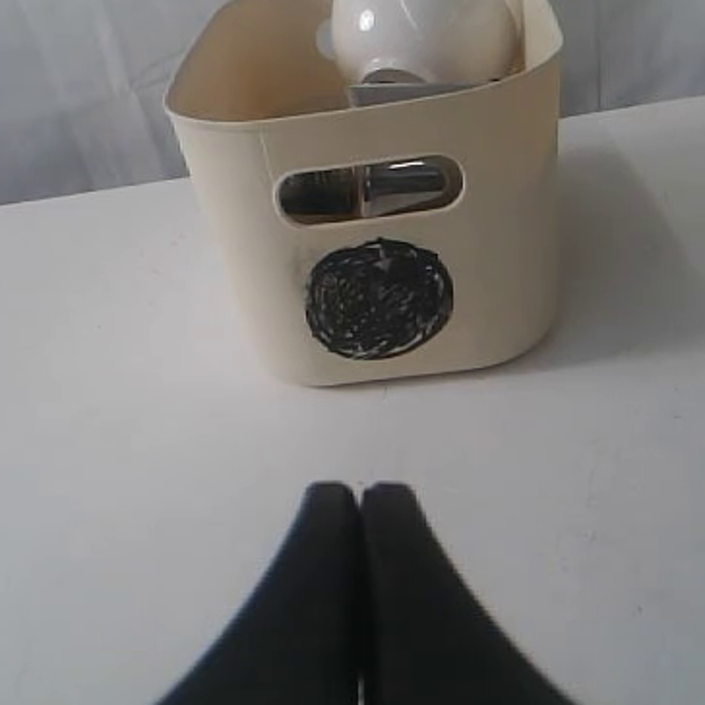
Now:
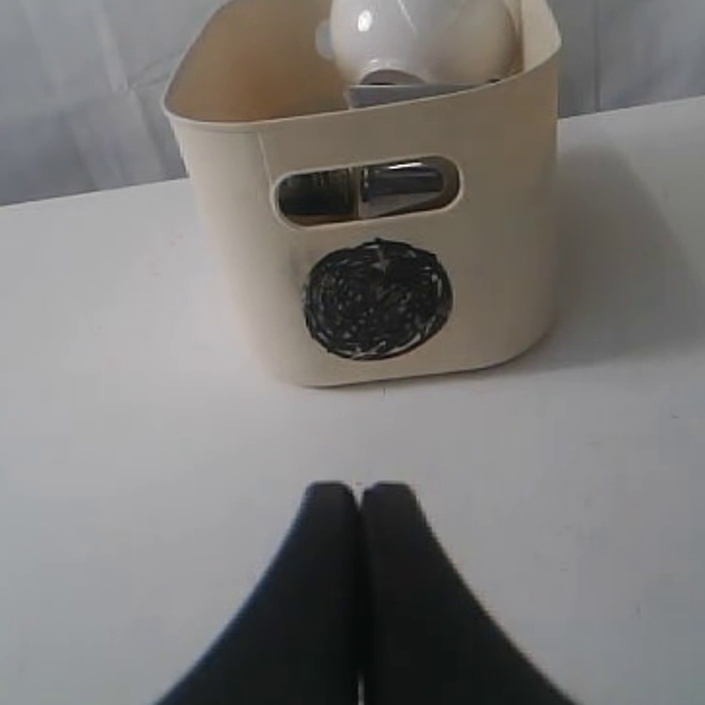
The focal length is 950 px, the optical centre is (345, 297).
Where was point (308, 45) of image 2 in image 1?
[310, 45]
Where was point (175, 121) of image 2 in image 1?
[176, 120]
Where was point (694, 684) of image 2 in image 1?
[697, 684]
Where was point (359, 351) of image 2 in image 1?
[360, 350]
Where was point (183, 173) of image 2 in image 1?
[184, 172]
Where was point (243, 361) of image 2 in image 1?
[244, 361]
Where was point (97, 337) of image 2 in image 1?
[98, 337]
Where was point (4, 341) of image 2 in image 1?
[5, 341]
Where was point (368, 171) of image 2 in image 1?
[370, 170]
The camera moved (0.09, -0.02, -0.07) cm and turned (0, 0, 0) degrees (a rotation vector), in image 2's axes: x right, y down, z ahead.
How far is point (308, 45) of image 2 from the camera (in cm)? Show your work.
In image 1: (310, 45)
Lens distortion: small
Without the rotation = (310, 45) rotated by (0, 0, 0) degrees = (310, 45)
Parallax in x = 310 - 308 = 2 px, too small to triangulate
Depth by eye: about 59.8 cm
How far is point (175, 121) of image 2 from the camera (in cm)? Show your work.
In image 1: (176, 120)
Lens distortion: small
Without the rotation = (176, 120) rotated by (0, 0, 0) degrees = (176, 120)
Parallax in x = 176 - 175 = 1 px, too small to triangulate
Depth by eye: about 39.5 cm
